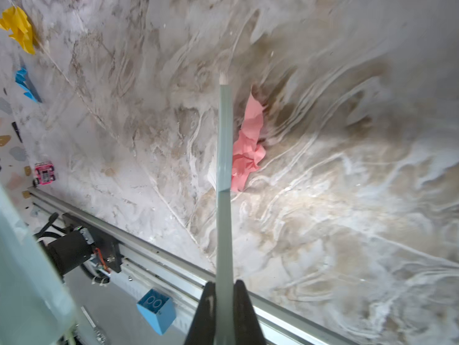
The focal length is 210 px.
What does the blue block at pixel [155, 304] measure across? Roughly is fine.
6 centimetres.
